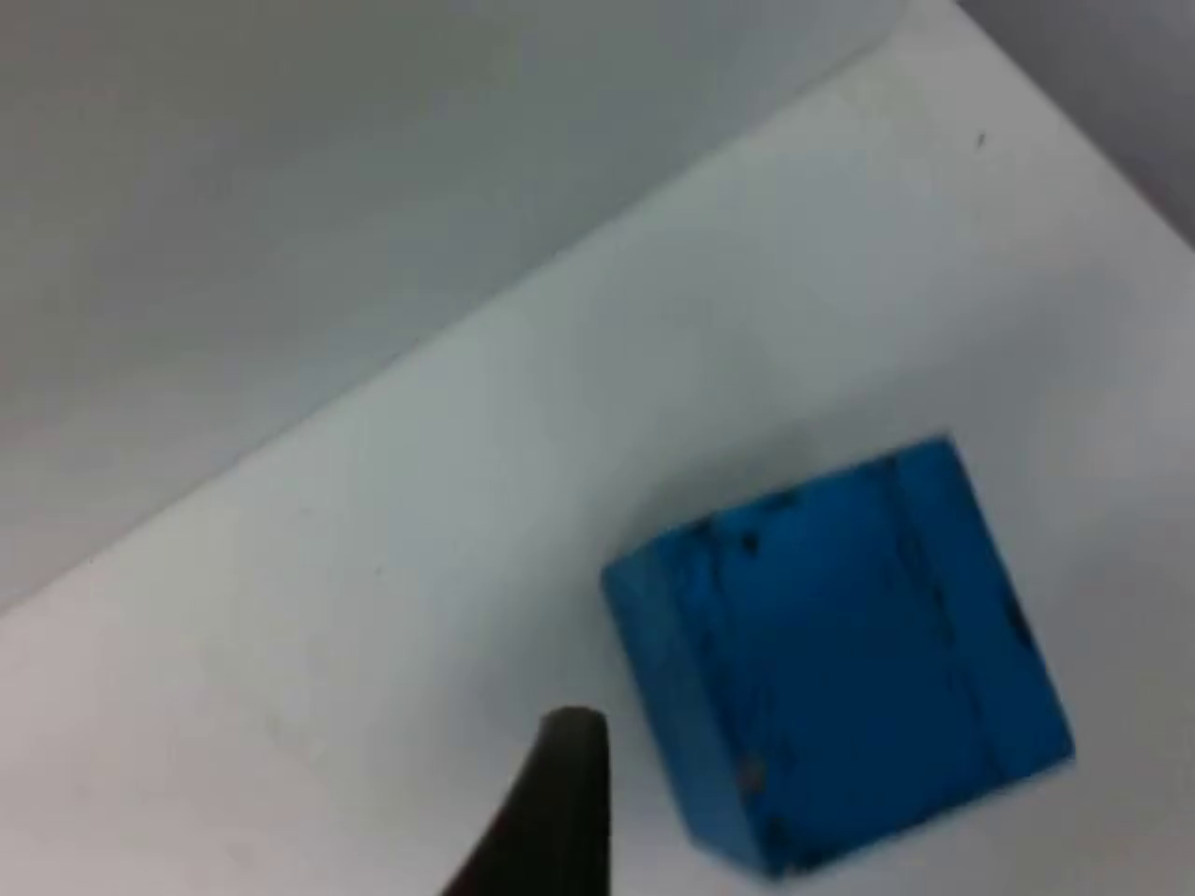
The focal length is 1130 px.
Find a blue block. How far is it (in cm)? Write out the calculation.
Location: (841, 671)
Edges: (655, 734), (1012, 592)
Apparent size = sqrt((1012 - 655)**2 + (734 - 592)**2) = 384 px
Actual size ~ 6.2 cm
Depth = focal length * actual size / apparent size = 1130 * 6.2 / 384 = 18.2 cm
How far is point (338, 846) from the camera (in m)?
0.186
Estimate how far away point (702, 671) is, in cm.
16.3
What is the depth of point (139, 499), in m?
0.187
